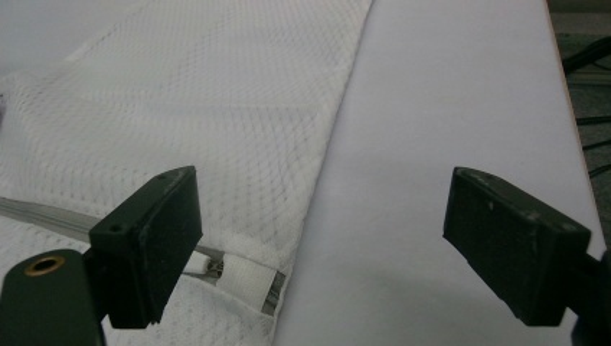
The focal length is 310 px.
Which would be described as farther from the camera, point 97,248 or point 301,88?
point 301,88

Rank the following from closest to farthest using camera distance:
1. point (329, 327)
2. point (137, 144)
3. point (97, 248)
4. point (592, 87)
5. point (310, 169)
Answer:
point (97, 248), point (329, 327), point (310, 169), point (137, 144), point (592, 87)

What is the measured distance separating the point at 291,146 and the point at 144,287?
130 millimetres

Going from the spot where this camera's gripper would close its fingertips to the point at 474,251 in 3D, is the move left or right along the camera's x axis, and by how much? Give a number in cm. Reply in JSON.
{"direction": "right", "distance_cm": 3.7}

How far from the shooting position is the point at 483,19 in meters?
0.236

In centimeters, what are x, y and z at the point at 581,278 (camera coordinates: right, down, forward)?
(5.6, 2.2, 6.3)

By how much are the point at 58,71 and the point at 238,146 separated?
0.255 meters

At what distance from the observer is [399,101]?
0.644ft

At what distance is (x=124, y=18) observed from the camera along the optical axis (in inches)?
14.96

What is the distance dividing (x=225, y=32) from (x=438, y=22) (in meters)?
0.191

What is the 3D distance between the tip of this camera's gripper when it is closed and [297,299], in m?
0.051

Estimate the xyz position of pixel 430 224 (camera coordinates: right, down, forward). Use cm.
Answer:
(5.6, 2.3, 14.0)

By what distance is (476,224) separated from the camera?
0.084 metres

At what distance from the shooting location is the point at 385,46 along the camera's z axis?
0.779 feet

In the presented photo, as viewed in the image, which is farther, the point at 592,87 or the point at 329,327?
the point at 592,87

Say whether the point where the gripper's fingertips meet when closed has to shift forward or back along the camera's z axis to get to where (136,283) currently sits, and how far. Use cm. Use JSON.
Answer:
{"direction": "back", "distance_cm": 4.6}

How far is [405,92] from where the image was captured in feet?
0.657

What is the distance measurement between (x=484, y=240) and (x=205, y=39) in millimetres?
297

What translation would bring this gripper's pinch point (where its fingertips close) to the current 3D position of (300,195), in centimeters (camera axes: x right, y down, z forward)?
(-1.1, 0.5, 5.2)

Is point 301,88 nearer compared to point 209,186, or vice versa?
point 209,186

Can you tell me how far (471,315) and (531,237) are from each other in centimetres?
6.3

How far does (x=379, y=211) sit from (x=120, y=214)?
4.36 inches

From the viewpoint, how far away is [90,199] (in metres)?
0.190

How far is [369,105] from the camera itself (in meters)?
0.199

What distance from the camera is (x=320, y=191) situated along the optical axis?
164 mm

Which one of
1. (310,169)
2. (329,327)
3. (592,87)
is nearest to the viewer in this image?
(329,327)

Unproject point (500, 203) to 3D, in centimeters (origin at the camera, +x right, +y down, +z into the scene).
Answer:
(4.7, 0.8, 7.5)
